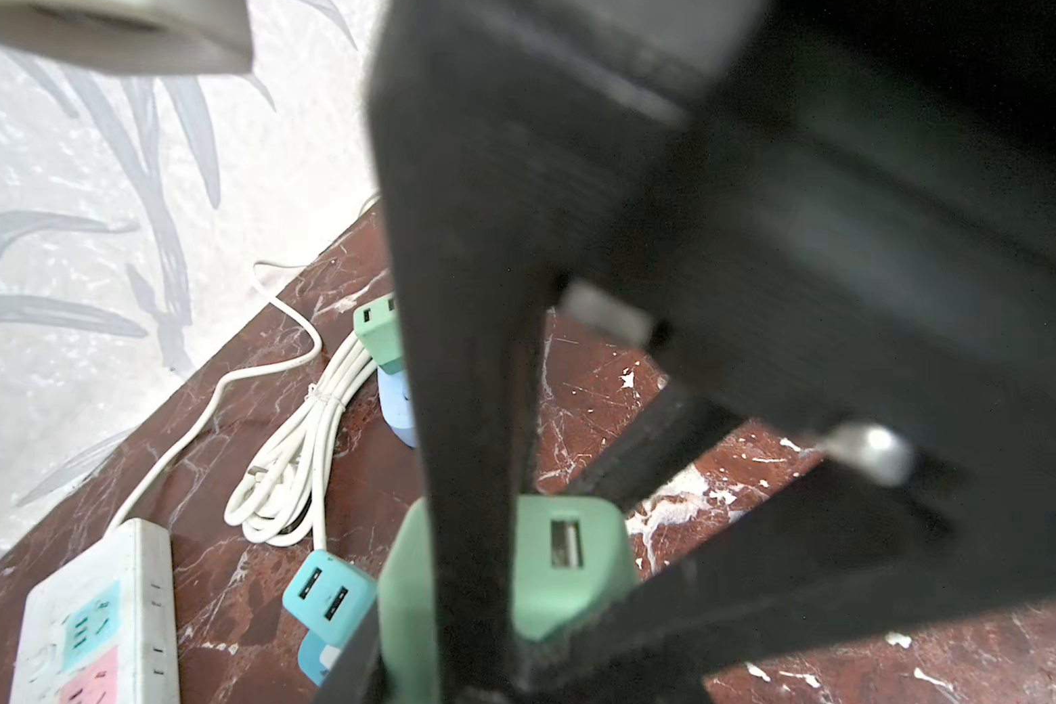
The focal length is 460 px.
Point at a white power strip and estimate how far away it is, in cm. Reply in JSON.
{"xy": [93, 688], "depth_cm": 25.3}
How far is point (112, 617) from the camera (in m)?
0.28
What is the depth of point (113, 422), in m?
0.45
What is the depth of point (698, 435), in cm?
8.7
